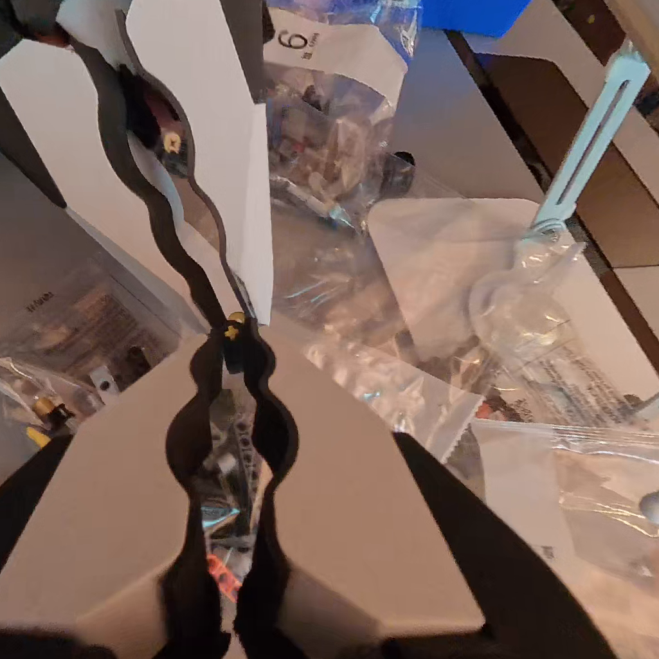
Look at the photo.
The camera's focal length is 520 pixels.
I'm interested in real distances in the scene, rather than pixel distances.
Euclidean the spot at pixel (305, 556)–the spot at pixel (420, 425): 17.4 centimetres
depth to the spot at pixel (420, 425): 23.8 centimetres
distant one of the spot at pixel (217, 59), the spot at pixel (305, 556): The spot at pixel (217, 59)
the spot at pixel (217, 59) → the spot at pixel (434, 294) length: 24.4 centimetres
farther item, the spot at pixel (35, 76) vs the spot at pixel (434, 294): The spot at pixel (434, 294)
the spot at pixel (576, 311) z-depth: 39.7 centimetres
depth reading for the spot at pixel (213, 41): 13.7 centimetres
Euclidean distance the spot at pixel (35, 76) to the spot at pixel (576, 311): 36.2 centimetres
